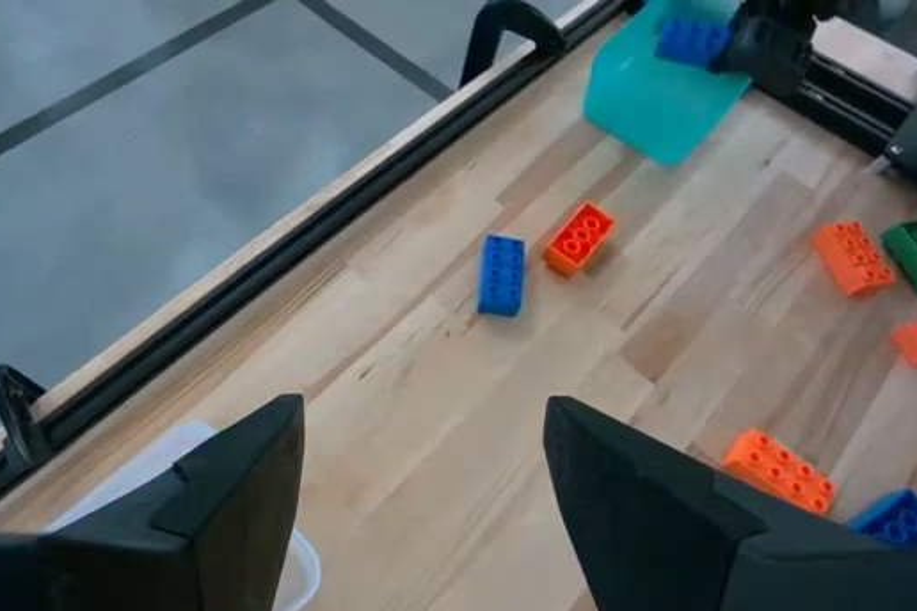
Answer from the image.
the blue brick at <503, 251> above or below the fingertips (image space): above
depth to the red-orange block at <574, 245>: 18.6 inches
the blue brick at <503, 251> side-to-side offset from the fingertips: 3.4 inches to the right
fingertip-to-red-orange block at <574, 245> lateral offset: 5.8 inches to the right
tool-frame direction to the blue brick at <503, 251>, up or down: down
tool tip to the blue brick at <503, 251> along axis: 14.3 inches
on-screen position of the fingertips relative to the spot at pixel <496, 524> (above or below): above
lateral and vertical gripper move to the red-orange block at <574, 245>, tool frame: 5.8 inches to the right, then 1.8 inches down
